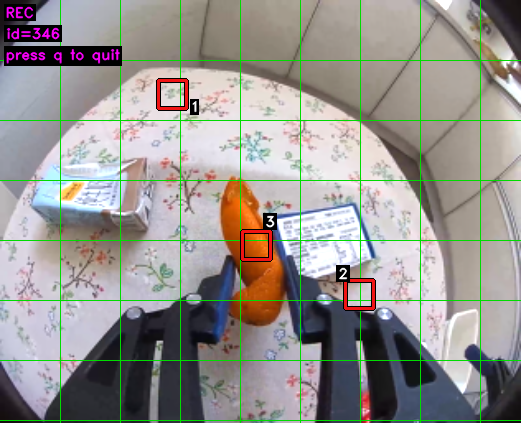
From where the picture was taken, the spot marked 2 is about 163 millimetres away.
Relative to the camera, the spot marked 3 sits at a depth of 108 millimetres.
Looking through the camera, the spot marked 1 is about 216 millimetres away.
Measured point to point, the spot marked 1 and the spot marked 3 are 236 millimetres apart.
